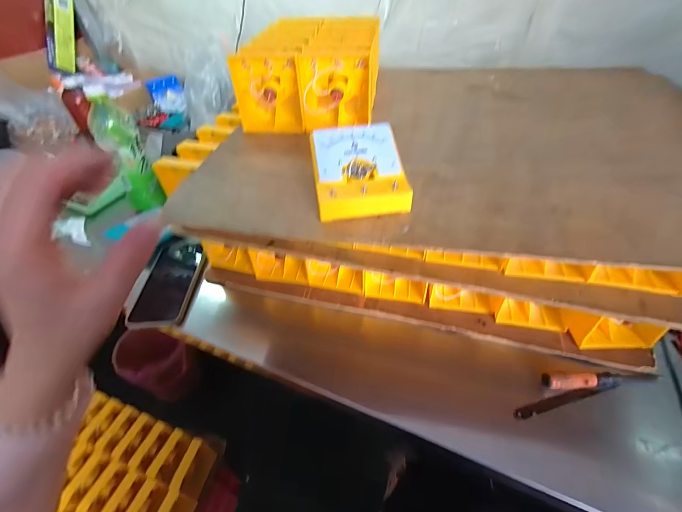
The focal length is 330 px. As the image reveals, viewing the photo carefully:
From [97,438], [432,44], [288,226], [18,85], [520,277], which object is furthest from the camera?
[18,85]

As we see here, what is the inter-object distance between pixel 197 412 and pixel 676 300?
1.059 meters

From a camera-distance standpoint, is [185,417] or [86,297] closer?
[86,297]

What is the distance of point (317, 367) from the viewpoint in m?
0.556

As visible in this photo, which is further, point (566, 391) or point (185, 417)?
point (185, 417)

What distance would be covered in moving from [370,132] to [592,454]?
1.414ft

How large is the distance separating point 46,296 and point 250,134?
0.303 metres

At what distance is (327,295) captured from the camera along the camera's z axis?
0.468 m

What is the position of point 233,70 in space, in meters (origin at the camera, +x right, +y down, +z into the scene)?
(-0.126, -0.217, 0.386)

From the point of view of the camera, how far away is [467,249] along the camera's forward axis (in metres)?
0.259

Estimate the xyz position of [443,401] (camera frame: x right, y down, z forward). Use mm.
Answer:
(156, 220, 499)

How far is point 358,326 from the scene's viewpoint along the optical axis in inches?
21.65

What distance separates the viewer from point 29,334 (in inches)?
7.86

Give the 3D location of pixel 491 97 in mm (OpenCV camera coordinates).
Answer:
(219, -230, 478)

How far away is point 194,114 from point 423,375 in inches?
27.73

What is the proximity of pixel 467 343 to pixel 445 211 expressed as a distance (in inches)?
11.01

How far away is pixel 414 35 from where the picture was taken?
73.0 centimetres

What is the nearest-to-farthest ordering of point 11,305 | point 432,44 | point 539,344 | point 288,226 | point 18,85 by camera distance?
point 11,305
point 288,226
point 539,344
point 432,44
point 18,85

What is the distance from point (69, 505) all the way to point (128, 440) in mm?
117

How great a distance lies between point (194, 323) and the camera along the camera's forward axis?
2.679ft

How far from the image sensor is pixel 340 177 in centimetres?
29.6

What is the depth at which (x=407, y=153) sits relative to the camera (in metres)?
0.364

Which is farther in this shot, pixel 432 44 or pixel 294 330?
pixel 432 44
